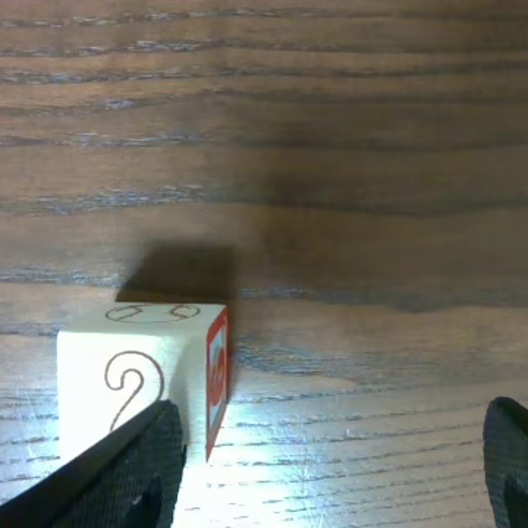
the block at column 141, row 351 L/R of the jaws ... left
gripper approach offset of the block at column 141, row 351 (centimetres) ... 1
